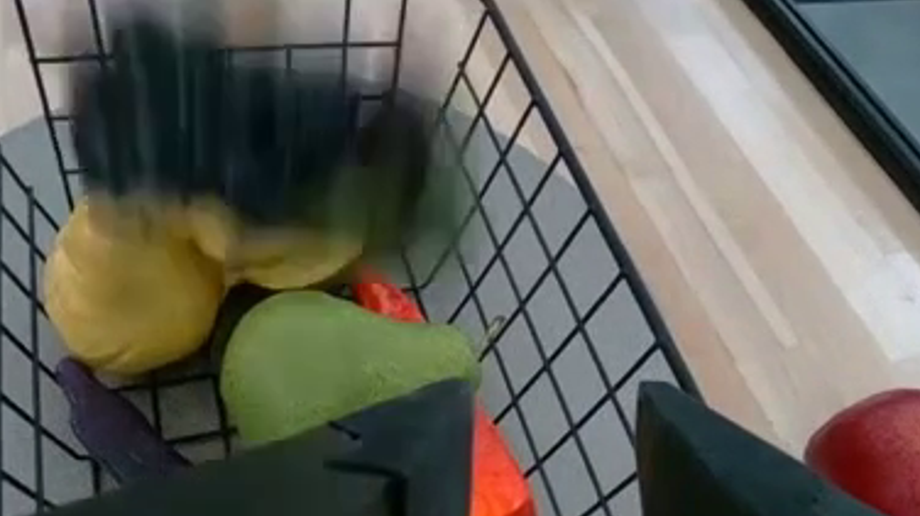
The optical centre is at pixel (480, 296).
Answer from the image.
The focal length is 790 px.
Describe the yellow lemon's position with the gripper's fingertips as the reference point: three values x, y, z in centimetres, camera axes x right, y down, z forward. [-14.0, -1.7, 18.4]
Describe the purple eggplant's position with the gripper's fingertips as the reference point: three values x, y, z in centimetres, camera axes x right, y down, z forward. [-14.9, 3.3, 18.7]
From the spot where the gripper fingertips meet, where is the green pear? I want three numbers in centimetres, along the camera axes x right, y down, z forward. [-6.1, 0.8, 16.2]
